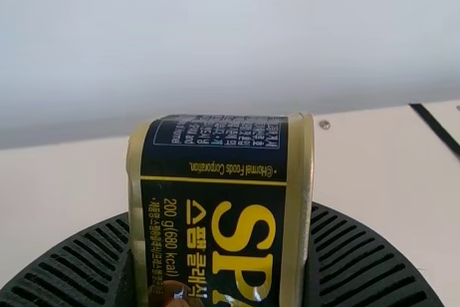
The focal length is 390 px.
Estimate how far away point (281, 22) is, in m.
0.419
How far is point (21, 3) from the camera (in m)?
0.303
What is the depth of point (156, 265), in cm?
10.2
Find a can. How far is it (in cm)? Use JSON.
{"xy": [219, 195], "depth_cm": 9.6}
